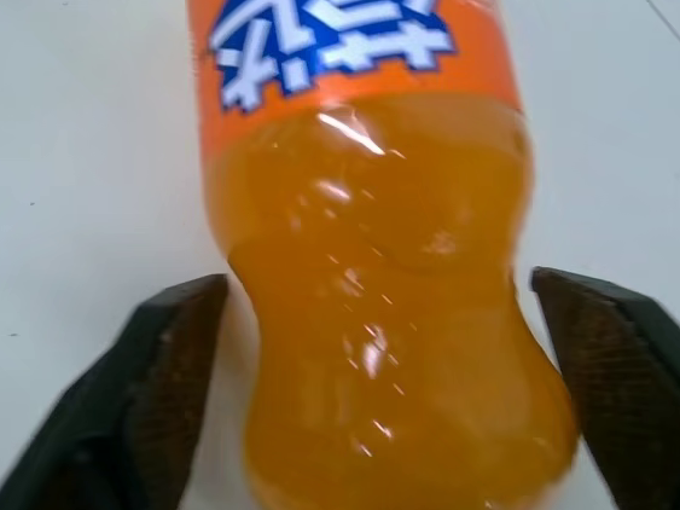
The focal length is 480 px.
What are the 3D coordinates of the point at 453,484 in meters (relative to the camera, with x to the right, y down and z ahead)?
(0.017, 0.034, 0.070)

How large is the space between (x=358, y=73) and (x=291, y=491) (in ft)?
0.221

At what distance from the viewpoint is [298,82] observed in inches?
3.08

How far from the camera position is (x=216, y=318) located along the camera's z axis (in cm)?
9.0

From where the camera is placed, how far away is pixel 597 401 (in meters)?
0.080

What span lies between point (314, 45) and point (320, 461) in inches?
2.63

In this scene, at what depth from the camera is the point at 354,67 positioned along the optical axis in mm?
77

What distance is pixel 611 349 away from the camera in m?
0.075

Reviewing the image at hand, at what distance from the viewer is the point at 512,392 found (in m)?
0.075

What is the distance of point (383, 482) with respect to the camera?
0.071 metres

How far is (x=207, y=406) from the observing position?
0.092m

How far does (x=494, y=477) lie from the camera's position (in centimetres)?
7.1

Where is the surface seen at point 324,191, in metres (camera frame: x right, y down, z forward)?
(-0.003, -0.010, 0.074)

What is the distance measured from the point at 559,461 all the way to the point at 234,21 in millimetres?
87

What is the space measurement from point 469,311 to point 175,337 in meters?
0.046

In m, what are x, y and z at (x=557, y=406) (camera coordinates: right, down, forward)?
(0.036, 0.025, 0.078)
